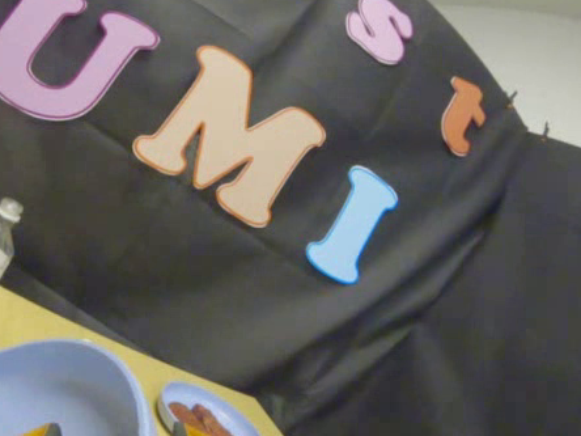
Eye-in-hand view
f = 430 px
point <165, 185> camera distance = 75.7 centimeters.
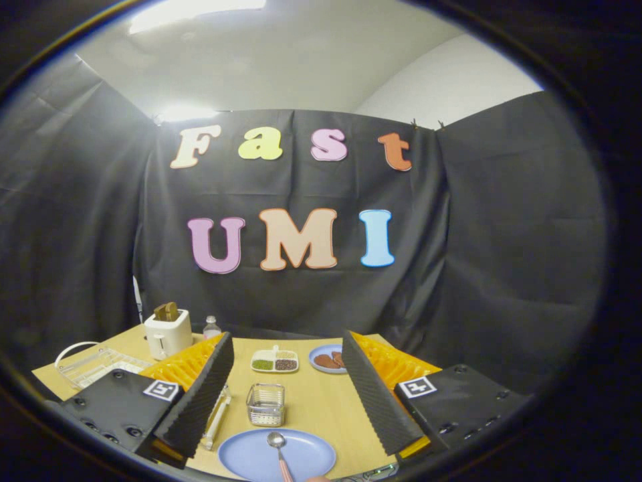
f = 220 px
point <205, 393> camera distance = 6.4 centimeters.
